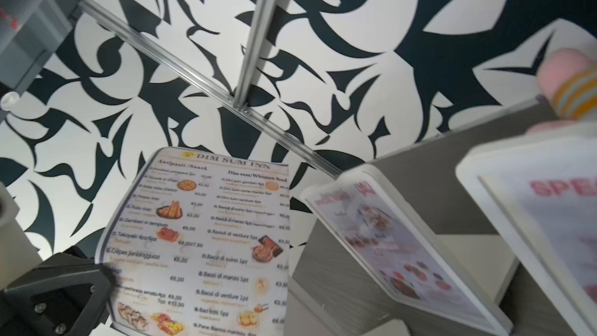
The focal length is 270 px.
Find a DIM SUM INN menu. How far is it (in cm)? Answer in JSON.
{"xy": [207, 248], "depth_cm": 19.8}
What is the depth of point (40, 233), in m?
0.741
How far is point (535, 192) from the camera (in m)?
0.119
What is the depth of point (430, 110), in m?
0.525
